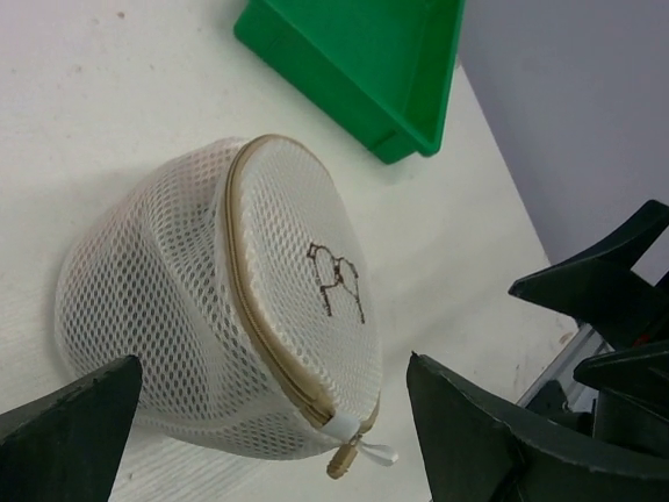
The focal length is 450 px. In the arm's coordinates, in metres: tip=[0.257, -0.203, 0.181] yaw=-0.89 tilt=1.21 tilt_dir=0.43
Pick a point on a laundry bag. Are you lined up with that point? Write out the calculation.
Laundry bag: pixel (217, 292)
Going straight down, the gripper lands at: (213, 371)
Gap right in the image: about -0.005 m
Gap up in the image: about 0.031 m
Image right, in the arm's axes = (cos(yaw), sin(yaw)) = (cos(-0.89), sin(-0.89)) = (0.629, -0.777)
Image up, in the arm's axes = (-sin(yaw), cos(yaw)) = (0.777, 0.629)
Move = gap right * image right + gap up * image up = -0.005 * (0.629, -0.777) + 0.031 * (0.777, 0.629) = (0.021, 0.023) m
Goal = tip + move = (0.257, -0.203) + (0.021, 0.023) = (0.278, -0.180) m
Length of the move = sqrt(0.021^2 + 0.023^2) = 0.031 m
Lined up (within 0.02 m)? 0.031 >= 0.02, so no
